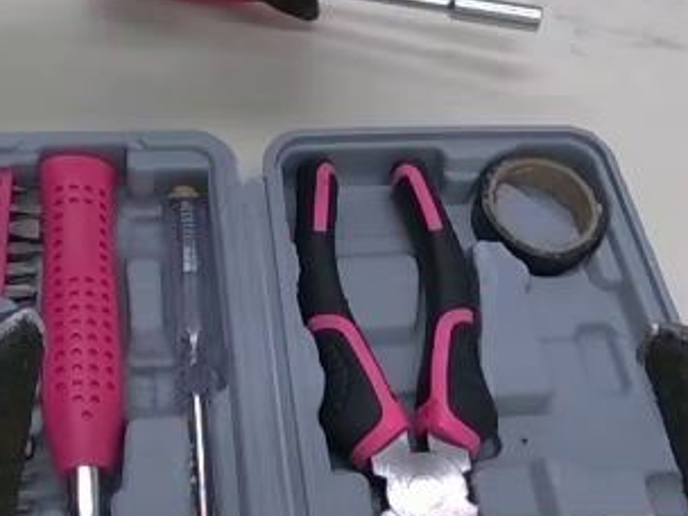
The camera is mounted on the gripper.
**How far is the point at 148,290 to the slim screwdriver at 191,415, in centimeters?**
Close to 4.3 centimeters.

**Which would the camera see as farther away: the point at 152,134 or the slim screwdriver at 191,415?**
The point at 152,134, by depth.

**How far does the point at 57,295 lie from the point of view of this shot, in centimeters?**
I'd say 24.6 centimeters.

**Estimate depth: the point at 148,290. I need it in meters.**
Somewhere near 0.257 meters.

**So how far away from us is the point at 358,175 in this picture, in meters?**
Maybe 0.294 meters.

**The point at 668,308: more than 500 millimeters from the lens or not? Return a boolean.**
False

